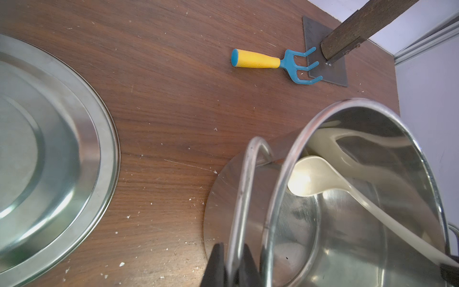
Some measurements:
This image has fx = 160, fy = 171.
Query: How far is the steel lid at (74, 148) from the end effector fingertips? A rough figure will do.
Result: 0.22 m
Query: offset fingertips→the pot handle at (239, 199), gripper frame, all three axes
A rough figure will do.
Result: 0.01 m to the right; 0.03 m up; 0.00 m forward
Query: pointing at the blue rake at (273, 63): required horizontal and vertical move
A rough figure will do.
Result: 0.09 m to the right; 0.09 m up
Query: Tell me the distance from the camera to the blue rake at (273, 63). A rough figure will do.
Result: 0.33 m
